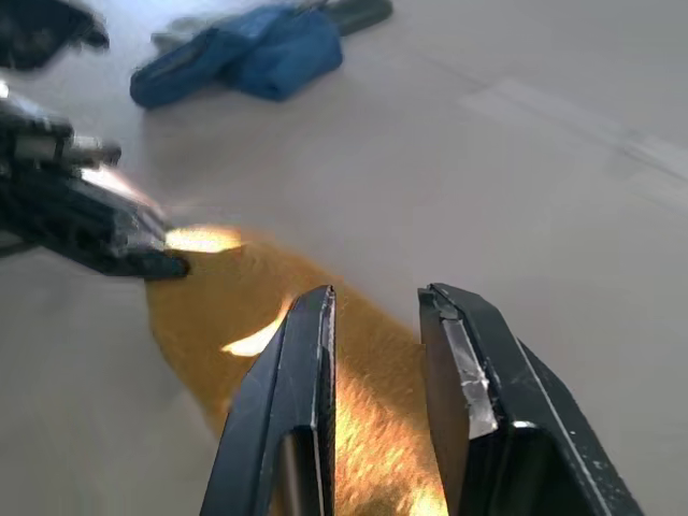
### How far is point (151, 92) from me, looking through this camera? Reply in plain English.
Its depth is about 12.5 inches.

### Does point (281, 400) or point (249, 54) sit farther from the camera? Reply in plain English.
Point (249, 54) is the farther one.

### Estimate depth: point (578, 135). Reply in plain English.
Point (578, 135) sits about 10.6 inches away.

